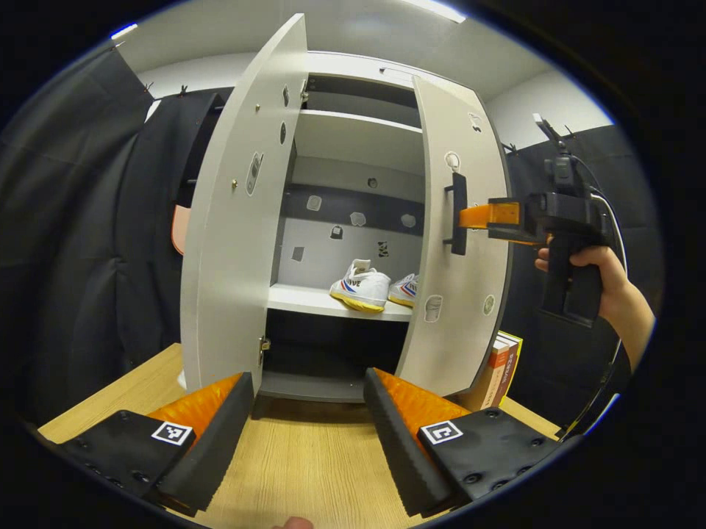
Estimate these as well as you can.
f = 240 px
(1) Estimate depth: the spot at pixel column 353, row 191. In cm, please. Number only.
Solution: 64.4
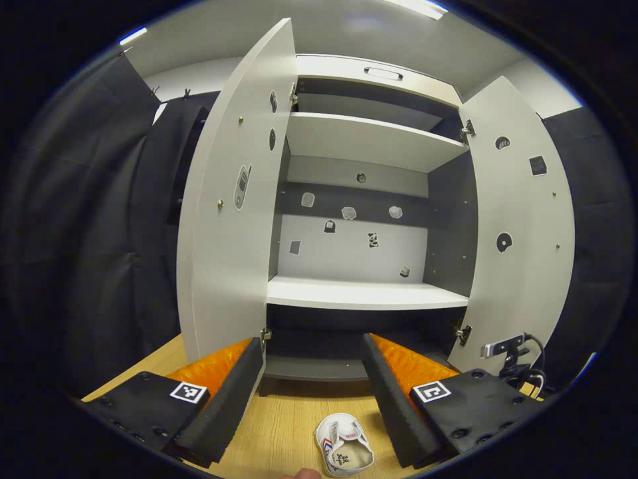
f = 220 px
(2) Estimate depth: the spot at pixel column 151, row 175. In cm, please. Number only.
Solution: 65.9
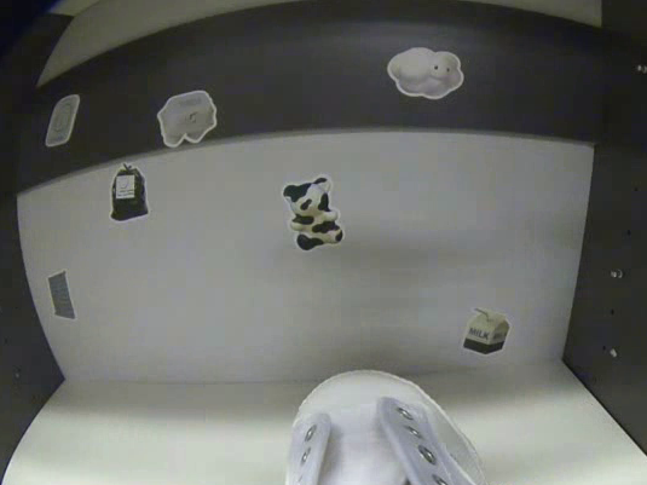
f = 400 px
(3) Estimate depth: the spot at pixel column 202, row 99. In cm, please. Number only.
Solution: 24.6
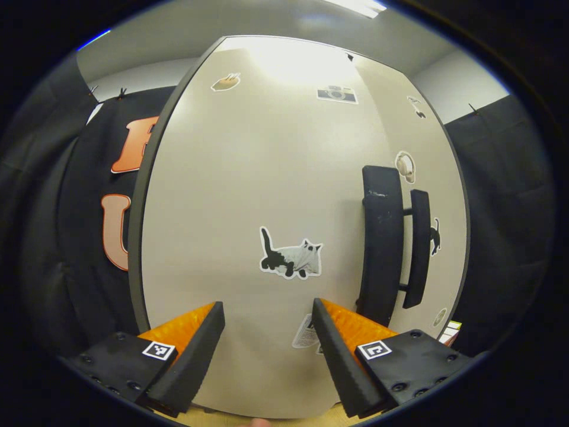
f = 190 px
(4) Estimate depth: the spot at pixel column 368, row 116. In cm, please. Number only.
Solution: 21.3
